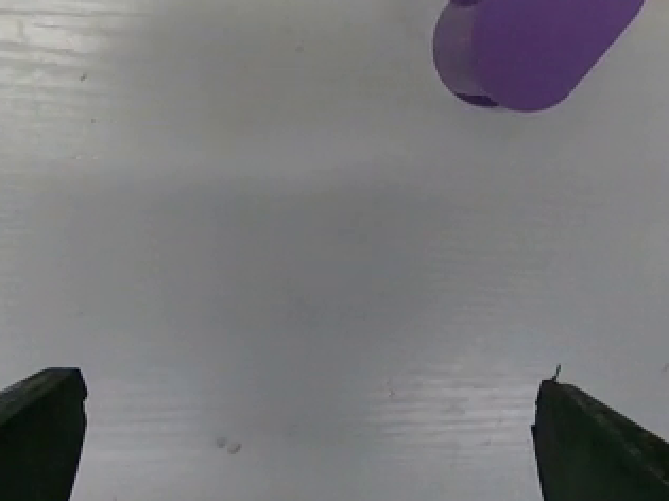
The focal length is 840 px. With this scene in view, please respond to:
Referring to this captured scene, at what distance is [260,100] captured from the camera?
0.258 metres

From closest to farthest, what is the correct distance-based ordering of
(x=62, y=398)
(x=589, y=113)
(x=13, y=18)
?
(x=62, y=398), (x=13, y=18), (x=589, y=113)

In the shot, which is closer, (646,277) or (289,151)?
(289,151)

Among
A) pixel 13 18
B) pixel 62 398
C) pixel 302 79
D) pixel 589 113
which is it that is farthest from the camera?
pixel 589 113

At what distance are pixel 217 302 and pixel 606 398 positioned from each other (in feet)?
0.488

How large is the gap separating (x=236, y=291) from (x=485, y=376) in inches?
3.71

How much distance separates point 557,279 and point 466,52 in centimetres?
9.3

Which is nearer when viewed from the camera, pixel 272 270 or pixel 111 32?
pixel 111 32

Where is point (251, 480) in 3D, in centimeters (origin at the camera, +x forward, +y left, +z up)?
(28.4, 2.8, -8.0)

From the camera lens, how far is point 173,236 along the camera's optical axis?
26.1 cm

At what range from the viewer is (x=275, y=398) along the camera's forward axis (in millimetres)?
279

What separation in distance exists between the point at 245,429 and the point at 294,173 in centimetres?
8.8

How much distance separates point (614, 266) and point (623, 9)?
0.093 m

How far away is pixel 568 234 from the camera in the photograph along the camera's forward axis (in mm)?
289

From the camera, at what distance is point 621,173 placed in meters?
0.289

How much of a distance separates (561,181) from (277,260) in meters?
0.100

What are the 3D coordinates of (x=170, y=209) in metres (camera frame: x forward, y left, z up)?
(0.259, 0.050, 0.012)

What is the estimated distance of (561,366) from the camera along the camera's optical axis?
0.300 meters

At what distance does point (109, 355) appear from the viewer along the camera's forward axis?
26.4 centimetres

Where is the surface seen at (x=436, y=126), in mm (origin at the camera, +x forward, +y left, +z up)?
(272, -33, 40)

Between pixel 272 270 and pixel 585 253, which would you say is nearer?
pixel 272 270

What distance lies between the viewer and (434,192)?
0.276 meters

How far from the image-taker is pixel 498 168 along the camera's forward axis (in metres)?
0.279
